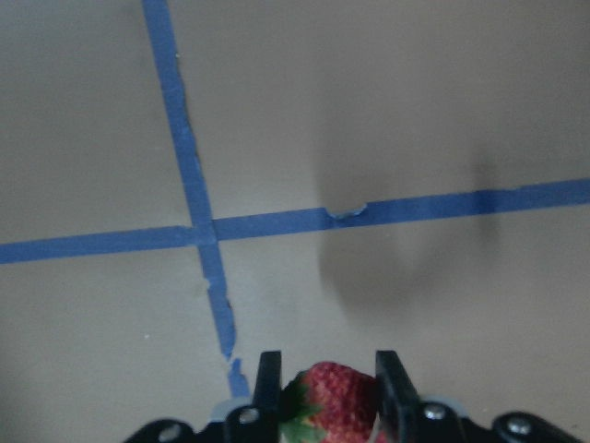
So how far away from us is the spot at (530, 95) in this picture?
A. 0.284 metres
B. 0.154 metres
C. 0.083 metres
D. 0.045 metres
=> B. 0.154 metres
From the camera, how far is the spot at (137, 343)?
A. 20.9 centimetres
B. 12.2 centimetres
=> A. 20.9 centimetres
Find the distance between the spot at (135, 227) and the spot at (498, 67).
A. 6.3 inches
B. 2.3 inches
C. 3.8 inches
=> A. 6.3 inches
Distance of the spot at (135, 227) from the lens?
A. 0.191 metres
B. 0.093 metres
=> A. 0.191 metres
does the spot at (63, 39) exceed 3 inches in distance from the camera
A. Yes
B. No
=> A. Yes
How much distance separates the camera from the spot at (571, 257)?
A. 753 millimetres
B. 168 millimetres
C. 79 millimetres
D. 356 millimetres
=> B. 168 millimetres
